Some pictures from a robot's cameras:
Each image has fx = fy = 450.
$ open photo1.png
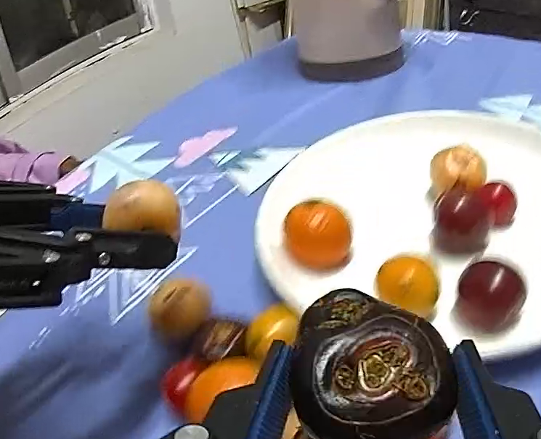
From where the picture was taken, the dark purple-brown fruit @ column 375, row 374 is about 9.9 cm away.
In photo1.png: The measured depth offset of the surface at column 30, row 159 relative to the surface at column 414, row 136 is 49.4 cm.
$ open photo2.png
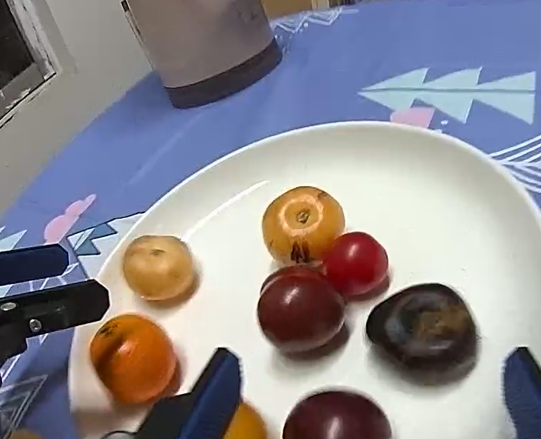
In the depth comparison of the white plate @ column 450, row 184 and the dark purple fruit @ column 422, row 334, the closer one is the dark purple fruit.
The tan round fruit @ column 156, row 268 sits 25.2 cm from the camera.
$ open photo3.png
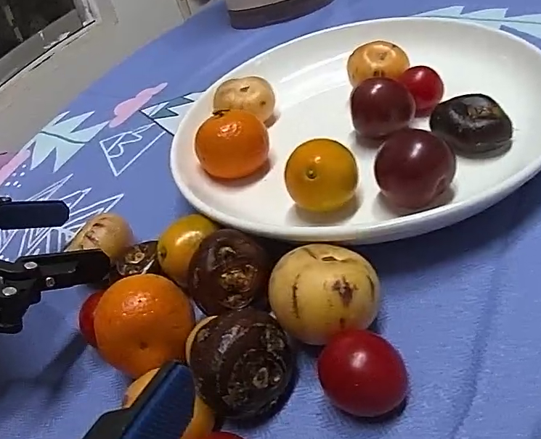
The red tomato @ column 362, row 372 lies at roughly 14.2 cm from the camera.
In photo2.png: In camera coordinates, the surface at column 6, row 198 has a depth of 122.5 cm.
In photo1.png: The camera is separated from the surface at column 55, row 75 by 129.1 cm.
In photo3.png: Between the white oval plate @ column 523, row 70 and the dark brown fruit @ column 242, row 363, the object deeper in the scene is the white oval plate.
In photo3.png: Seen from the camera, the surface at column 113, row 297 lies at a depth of 18.6 cm.
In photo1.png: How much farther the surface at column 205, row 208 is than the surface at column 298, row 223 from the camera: 12.2 cm.
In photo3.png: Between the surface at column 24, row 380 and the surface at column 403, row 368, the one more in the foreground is the surface at column 403, row 368.
